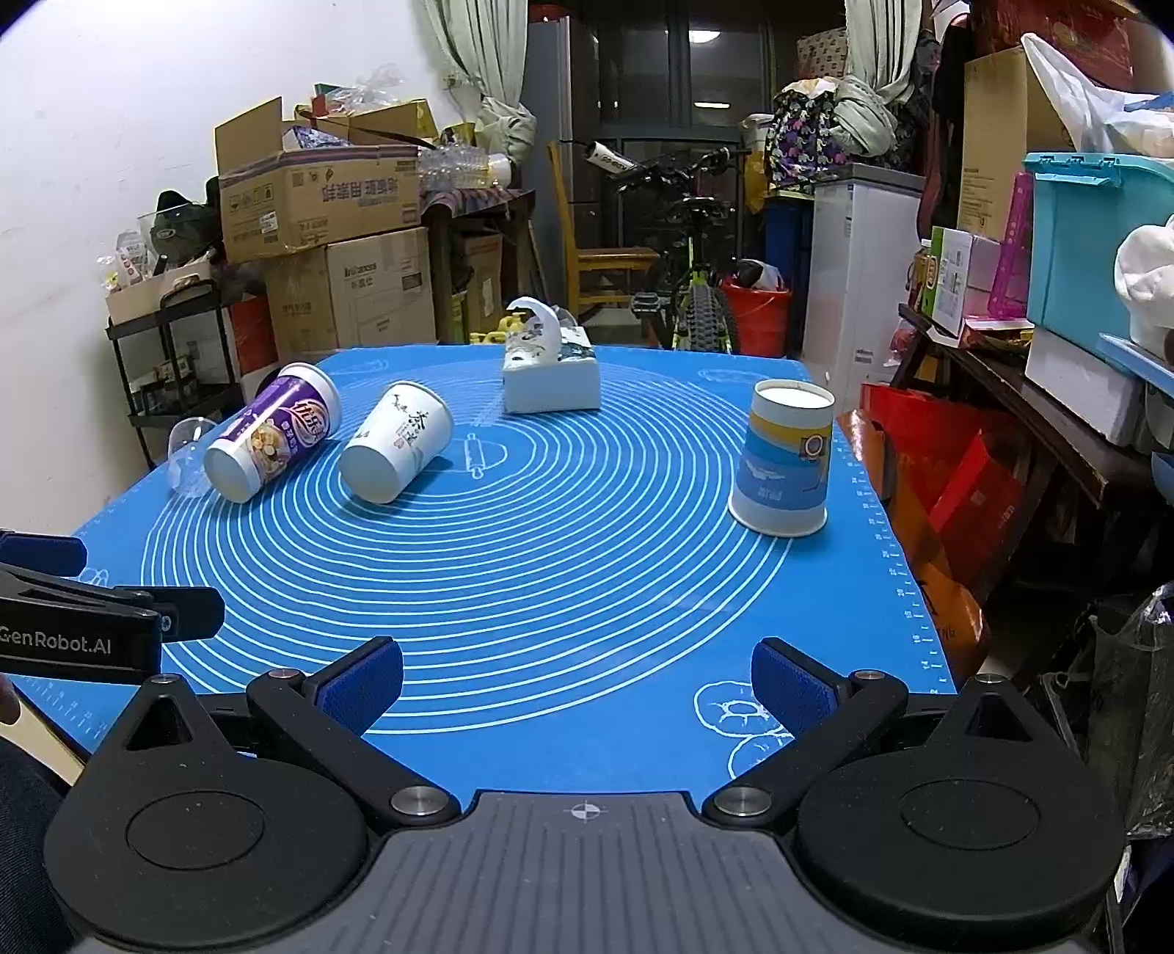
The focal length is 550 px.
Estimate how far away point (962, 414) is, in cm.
89.8
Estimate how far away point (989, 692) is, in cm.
7.2
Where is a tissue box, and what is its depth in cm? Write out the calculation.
Pixel: (536, 382)
Opposite edges: (503, 371), (598, 365)
Apparent span = √((598 − 503)² + (371 − 365)²) = 95 px
Physical span ≈ 8.6 cm
Distance from the camera = focal length × physical span / apparent span = 550 × 8.6 / 95 = 49.8 cm
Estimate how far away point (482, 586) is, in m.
0.296
